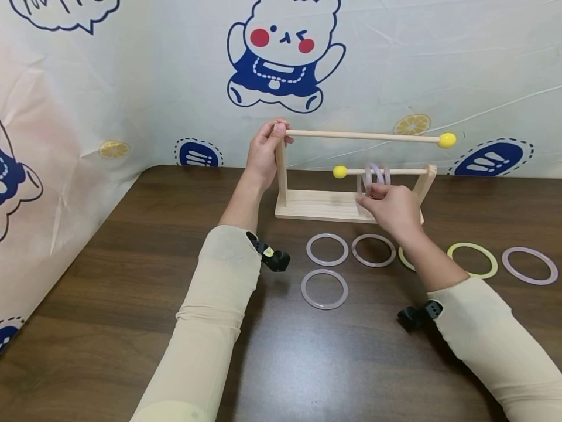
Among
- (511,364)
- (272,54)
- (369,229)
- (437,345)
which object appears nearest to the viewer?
(511,364)

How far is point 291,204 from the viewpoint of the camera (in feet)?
1.828

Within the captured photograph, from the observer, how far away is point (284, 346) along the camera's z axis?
0.381 metres

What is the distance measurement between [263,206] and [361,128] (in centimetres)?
26.0

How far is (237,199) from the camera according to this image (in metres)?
0.389

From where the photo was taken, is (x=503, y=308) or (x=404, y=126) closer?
(x=503, y=308)

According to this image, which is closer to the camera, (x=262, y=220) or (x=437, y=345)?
(x=437, y=345)

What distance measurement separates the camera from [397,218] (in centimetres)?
38.3

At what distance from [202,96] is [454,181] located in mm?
577

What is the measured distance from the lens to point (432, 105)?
1.581ft

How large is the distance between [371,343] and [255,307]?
17.5 cm

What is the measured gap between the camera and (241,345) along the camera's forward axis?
387 millimetres

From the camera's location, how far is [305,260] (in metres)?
0.475

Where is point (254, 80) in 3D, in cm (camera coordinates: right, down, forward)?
(-4.7, -25.3, 48.1)

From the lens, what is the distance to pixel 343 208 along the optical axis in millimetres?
551

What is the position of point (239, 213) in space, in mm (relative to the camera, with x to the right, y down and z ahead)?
(-58, 4, 382)

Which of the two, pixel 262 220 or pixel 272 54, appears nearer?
pixel 272 54

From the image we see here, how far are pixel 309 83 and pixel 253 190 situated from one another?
0.783ft

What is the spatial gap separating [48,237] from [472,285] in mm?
626

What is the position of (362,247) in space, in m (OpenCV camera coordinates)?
(0.145, 0.071, 0.490)

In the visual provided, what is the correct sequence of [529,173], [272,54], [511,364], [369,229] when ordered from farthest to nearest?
1. [529,173]
2. [369,229]
3. [272,54]
4. [511,364]

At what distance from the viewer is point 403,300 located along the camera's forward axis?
16.50 inches

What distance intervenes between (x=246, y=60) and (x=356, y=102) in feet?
0.675
